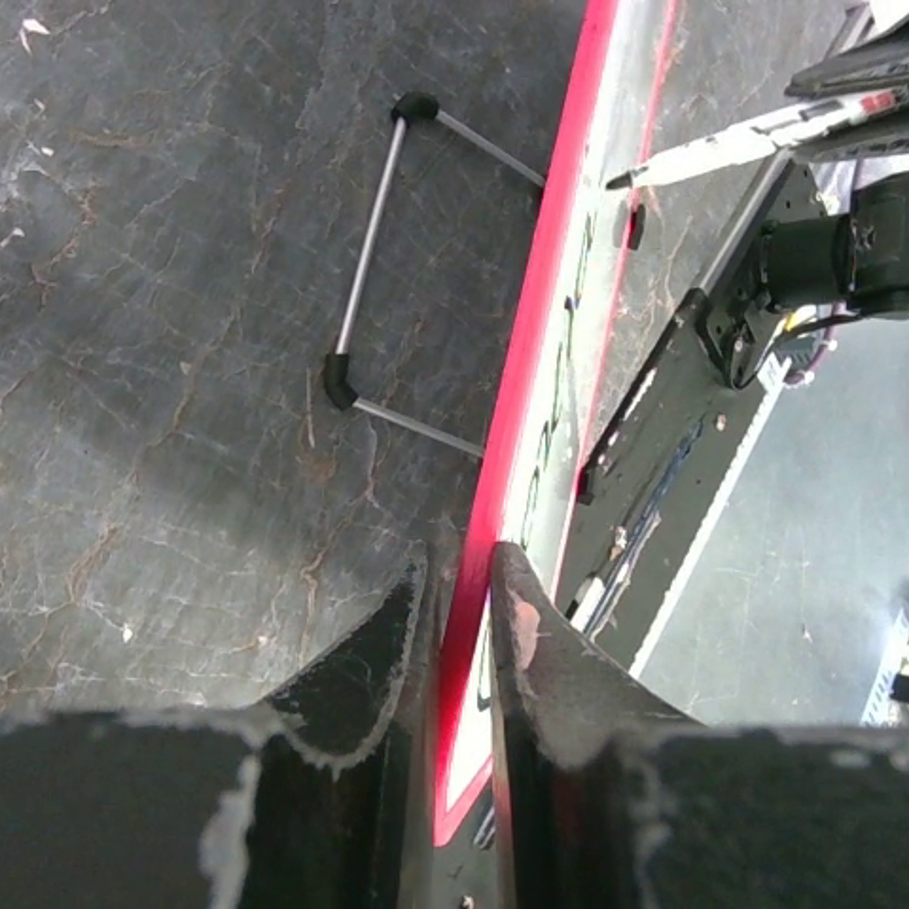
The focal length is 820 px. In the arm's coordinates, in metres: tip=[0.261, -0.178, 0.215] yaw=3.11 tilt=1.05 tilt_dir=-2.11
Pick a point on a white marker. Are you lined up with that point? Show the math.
White marker: at (777, 131)
Where the gripper would land, going straight down: (111, 498)
Error right in the image ≈ 0.100 m
Error up in the image ≈ 0.100 m
Image right, in the arm's axes = (cos(yaw), sin(yaw)) = (cos(3.11), sin(3.11)) = (-1.000, 0.032)
Image up, in the arm's axes = (-sin(yaw), cos(yaw)) = (-0.032, -1.000)
Move = error right × image right + error up × image up = 0.100 × (-1.000, 0.032) + 0.100 × (-0.032, -1.000) = (-0.103, -0.097) m
Target = tip + move = (0.261, -0.178) + (-0.103, -0.097) = (0.158, -0.275) m
Length of the move = √((-0.103)² + (-0.097)²) = 0.141 m
Lined up (within 0.02 m)? 0.141 ≥ 0.02, so no
